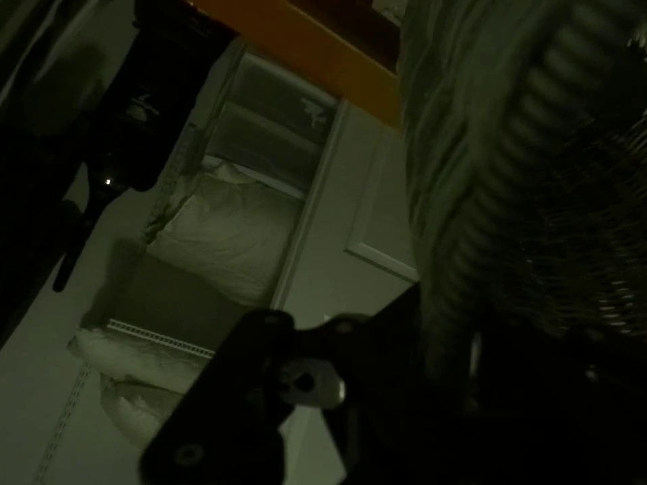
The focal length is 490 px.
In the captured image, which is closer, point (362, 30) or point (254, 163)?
point (362, 30)

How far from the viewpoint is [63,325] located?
147.8cm

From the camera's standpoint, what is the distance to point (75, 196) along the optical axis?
1.50m

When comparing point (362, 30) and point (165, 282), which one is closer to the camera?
point (362, 30)

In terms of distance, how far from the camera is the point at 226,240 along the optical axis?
139.1 cm

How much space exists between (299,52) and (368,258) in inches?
33.55

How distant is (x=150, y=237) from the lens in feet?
4.92

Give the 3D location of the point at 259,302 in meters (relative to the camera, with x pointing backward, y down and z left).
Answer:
(-1.493, 0.182, 0.192)

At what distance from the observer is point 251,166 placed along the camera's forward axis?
1.44m

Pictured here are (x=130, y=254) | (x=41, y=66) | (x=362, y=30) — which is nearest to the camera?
(x=362, y=30)

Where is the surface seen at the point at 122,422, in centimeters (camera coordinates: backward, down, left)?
(-124.8, 44.8, 49.8)

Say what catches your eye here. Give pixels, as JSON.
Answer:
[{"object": "basket", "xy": [516, 147]}]

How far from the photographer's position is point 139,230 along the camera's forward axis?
1.60 metres

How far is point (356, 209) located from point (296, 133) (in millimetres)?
401

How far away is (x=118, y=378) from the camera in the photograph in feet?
4.18

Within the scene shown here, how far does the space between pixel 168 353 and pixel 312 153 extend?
2.333 feet

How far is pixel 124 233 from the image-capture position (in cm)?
157.9

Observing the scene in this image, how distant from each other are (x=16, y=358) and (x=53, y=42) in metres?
0.86
